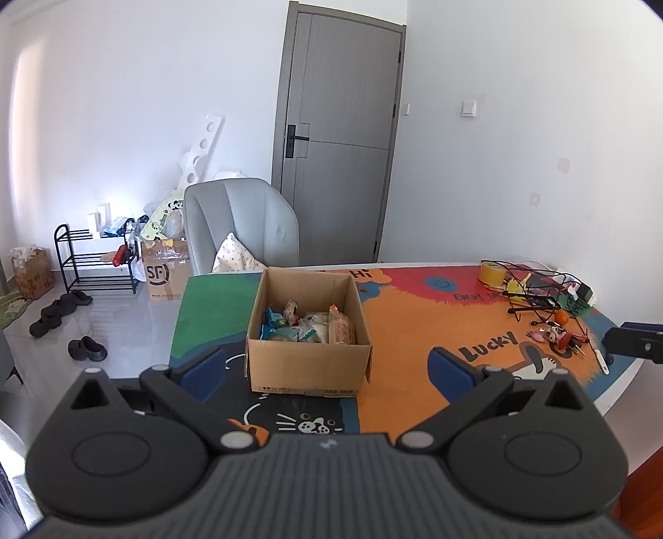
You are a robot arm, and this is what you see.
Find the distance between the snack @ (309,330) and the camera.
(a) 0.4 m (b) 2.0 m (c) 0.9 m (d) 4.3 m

a

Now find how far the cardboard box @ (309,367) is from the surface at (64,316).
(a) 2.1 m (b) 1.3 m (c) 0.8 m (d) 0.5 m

a

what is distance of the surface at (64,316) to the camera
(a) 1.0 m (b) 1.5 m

b

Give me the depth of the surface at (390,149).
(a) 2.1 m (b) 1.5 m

a

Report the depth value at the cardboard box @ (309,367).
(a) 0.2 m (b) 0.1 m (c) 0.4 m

c

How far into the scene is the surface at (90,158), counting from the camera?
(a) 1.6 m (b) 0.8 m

a

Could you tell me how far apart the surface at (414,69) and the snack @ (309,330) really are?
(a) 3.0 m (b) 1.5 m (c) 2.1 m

c

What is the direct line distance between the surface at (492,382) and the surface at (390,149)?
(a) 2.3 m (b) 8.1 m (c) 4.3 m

a

